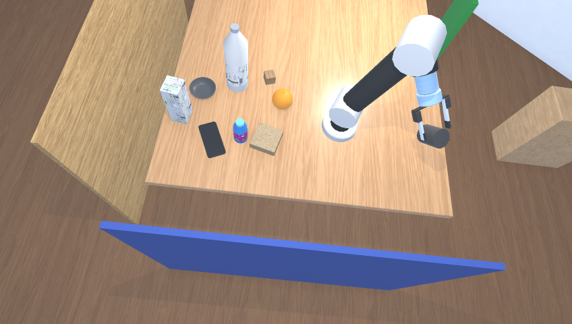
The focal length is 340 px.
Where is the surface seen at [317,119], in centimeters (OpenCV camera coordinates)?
(12.8, -17.2, 138.9)

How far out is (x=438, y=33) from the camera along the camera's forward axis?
2.832 feet

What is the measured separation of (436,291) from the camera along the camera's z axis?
6.026 feet

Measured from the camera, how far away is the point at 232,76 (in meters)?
1.316

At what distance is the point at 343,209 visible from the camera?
6.479 ft

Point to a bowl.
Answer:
(202, 88)

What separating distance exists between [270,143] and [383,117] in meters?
0.500

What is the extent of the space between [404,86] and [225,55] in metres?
0.793

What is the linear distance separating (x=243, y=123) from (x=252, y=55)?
1.418 ft

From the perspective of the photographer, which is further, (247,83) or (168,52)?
(168,52)

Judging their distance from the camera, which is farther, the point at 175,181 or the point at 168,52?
the point at 168,52

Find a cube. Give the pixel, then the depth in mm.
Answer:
(269, 77), 1402 mm

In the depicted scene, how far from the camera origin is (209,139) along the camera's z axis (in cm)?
129.6

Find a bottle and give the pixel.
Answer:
[236,59]

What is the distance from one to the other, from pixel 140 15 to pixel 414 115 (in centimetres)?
127.4

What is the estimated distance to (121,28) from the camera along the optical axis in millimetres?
1371

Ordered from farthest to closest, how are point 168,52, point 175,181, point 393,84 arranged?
point 168,52, point 175,181, point 393,84

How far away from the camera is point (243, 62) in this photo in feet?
4.109

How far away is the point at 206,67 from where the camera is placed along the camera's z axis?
4.725ft

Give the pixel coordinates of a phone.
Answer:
(212, 140)

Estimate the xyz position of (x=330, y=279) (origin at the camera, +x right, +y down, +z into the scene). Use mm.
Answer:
(207, 540, 1569)
